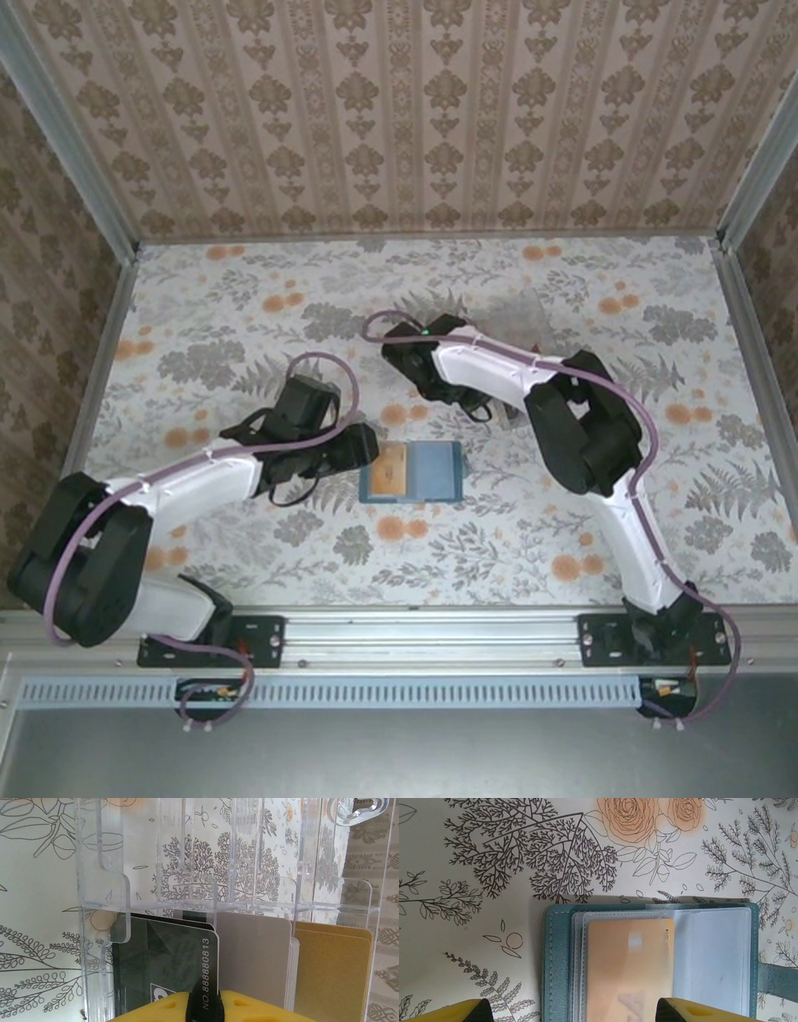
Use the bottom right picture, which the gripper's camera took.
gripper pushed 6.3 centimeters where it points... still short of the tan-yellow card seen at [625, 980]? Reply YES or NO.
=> NO.
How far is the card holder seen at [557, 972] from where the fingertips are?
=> Approximately 3.5 centimeters.
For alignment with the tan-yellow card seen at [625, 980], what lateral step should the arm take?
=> Right 2.5 centimeters.
